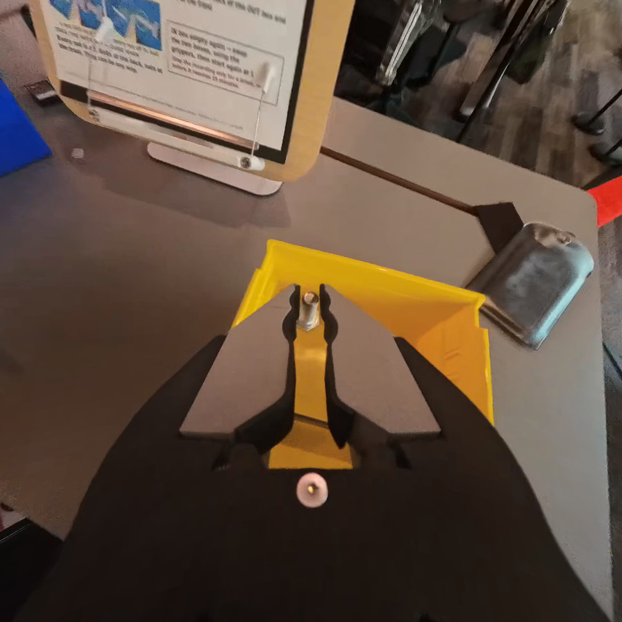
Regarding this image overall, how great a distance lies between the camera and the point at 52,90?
0.44 meters

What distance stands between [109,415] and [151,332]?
92 mm

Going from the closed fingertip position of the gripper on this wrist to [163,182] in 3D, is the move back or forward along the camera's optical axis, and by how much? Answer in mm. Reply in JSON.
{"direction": "forward", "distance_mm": 247}

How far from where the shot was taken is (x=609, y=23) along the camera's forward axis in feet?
9.95

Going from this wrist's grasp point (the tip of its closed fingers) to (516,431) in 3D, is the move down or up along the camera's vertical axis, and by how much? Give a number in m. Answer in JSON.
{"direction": "down", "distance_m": 0.152}

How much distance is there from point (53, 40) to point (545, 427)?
0.71m

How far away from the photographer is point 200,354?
8.7cm

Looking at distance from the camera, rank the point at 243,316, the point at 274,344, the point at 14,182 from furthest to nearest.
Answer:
the point at 14,182
the point at 243,316
the point at 274,344

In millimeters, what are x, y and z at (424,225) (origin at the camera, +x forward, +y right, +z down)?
(415, 181, -136)

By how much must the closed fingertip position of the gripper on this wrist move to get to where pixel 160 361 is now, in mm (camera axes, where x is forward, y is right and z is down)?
(139, -168, 70)

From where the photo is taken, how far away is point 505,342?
0.34 metres

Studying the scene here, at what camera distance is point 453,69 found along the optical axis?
7.088 ft

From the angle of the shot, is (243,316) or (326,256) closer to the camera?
(243,316)

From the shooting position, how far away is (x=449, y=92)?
2007 mm

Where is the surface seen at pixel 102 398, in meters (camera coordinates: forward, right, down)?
(0.272, -0.217, 0.091)

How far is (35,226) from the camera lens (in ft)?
1.14

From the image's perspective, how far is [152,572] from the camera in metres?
0.04

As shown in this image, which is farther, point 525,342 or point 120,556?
point 525,342

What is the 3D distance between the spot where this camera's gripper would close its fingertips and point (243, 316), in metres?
0.09

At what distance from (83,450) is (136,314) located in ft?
0.47

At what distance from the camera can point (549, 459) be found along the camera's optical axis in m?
0.29

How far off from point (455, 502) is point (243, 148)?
364 mm

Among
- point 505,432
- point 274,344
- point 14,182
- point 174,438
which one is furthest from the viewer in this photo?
point 14,182

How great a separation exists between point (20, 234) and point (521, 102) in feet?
10.22

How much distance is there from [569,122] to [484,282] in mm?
2817

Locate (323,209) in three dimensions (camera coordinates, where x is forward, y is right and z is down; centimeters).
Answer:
(40.9, 1.9, -16.0)

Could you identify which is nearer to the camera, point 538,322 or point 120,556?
point 120,556
